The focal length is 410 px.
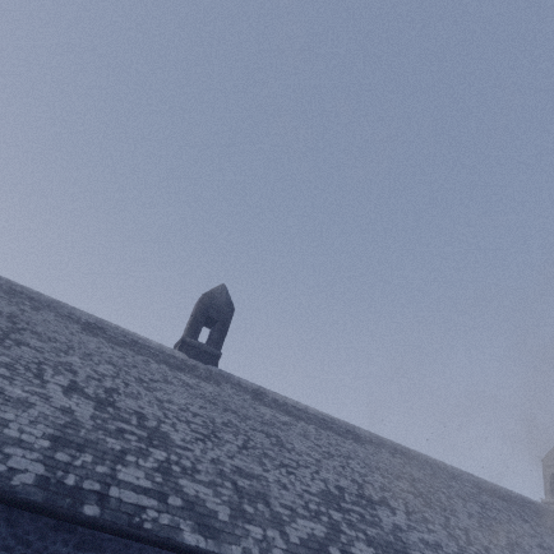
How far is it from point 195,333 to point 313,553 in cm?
984

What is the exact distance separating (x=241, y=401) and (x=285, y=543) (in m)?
6.77

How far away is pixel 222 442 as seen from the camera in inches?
487

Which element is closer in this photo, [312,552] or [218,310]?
[312,552]

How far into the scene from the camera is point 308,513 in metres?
11.1

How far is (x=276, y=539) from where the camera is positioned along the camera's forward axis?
31.1ft

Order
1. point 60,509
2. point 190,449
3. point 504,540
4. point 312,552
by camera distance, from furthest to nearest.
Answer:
point 504,540 > point 190,449 > point 312,552 > point 60,509

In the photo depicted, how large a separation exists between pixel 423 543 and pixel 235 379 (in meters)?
8.86

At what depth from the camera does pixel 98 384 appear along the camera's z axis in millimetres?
11820

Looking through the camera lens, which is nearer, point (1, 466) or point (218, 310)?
point (1, 466)

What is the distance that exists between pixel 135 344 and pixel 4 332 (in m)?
4.71

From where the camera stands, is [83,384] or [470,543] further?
[470,543]

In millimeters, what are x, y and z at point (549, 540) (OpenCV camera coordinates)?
(12213, 11949, 17718)

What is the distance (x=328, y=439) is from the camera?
16451 mm

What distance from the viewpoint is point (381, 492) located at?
14.3 meters

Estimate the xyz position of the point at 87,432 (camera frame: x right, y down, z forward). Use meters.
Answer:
(-4.66, 3.87, 9.63)

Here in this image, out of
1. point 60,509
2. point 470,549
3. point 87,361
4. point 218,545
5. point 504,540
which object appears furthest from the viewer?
point 504,540

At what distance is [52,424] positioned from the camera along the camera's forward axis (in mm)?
9298

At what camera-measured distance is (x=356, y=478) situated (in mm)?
14476

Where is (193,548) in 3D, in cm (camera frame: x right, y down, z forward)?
(-175, 570, 804)

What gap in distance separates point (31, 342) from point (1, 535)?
20.5 feet

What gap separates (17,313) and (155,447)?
692 centimetres

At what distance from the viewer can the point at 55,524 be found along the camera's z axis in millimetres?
7393
